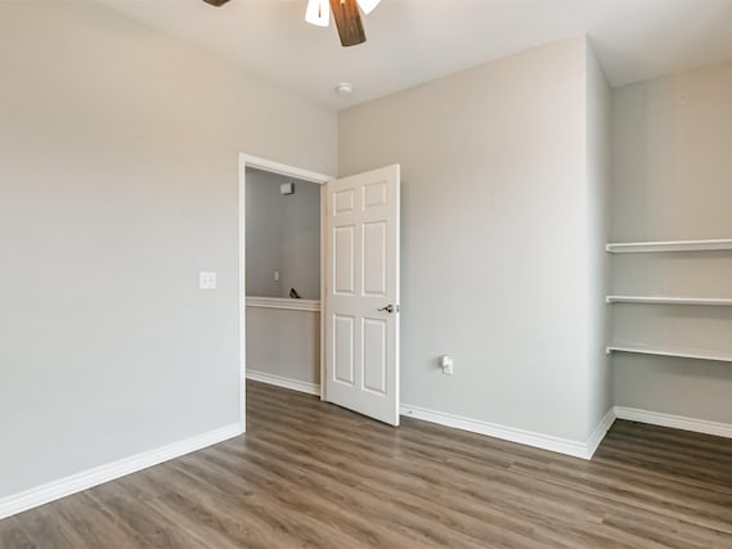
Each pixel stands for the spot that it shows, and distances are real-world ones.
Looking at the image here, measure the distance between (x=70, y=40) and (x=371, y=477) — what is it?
9.58 feet

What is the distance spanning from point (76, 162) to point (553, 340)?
3029mm

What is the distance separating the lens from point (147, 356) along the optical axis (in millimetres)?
2716

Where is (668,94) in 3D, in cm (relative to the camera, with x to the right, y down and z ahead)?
(230, -137, 323)

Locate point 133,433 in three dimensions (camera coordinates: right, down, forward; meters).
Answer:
(-1.39, 0.95, 2.65)

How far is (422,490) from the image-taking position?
7.67 ft

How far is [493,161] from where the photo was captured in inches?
122

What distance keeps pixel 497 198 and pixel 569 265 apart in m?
0.68

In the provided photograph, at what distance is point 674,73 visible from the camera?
3202mm

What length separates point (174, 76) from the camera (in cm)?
284

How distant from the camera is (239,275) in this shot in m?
3.22

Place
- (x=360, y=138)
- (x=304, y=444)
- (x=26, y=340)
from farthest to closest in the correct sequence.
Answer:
1. (x=360, y=138)
2. (x=304, y=444)
3. (x=26, y=340)

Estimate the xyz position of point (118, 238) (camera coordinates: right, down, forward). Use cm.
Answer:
(-143, -21, 258)

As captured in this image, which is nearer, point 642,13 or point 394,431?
point 642,13

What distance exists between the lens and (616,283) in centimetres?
345

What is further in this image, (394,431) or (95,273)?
(394,431)

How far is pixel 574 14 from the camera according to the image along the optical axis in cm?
250

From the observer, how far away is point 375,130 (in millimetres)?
3800

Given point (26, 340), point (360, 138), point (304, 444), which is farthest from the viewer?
point (360, 138)

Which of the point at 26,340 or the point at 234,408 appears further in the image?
the point at 234,408

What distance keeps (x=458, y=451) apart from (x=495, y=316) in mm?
951

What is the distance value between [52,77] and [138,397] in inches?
72.0

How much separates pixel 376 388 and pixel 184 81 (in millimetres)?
2588
